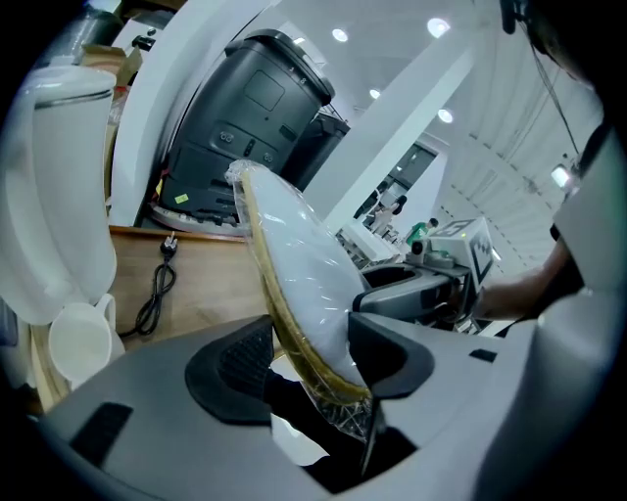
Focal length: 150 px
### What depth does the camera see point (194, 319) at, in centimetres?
18.8 centimetres.

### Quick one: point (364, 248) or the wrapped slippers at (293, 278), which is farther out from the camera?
Point (364, 248).

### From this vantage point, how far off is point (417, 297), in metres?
0.107 metres.

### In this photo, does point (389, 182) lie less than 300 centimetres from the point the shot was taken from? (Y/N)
N.

